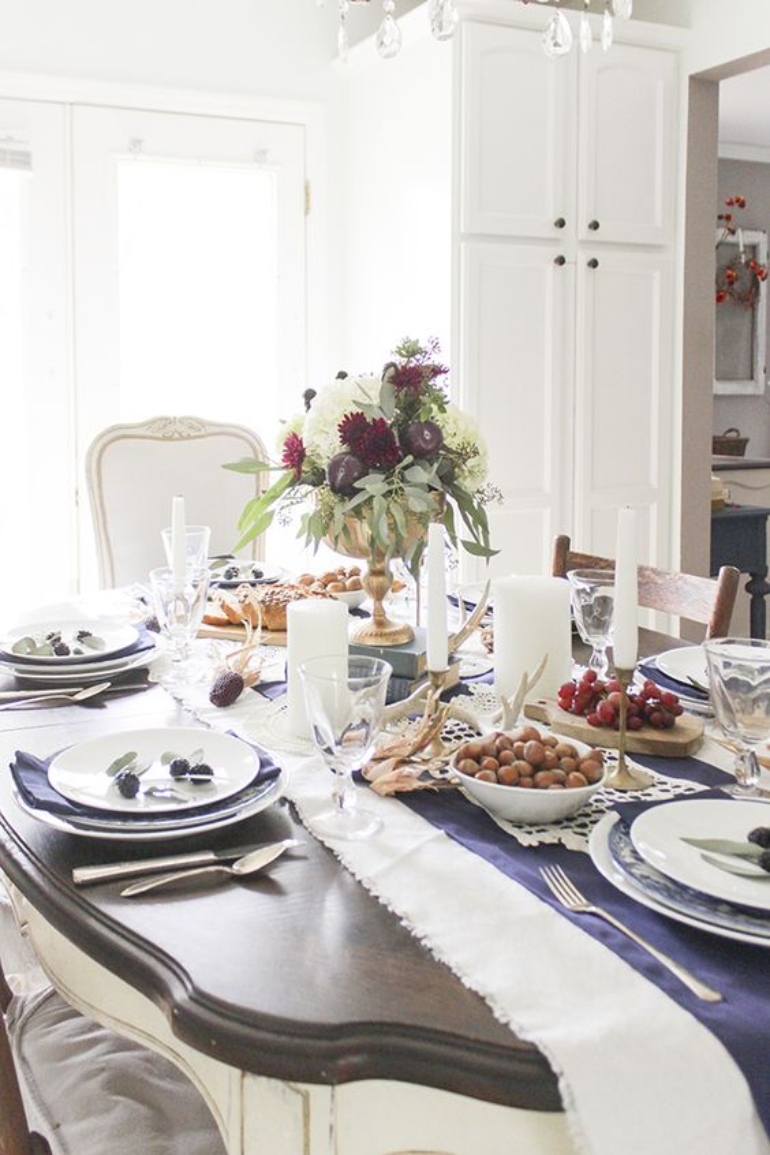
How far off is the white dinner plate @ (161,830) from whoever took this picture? 176.9 centimeters
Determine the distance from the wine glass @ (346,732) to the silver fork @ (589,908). 31.1 centimeters
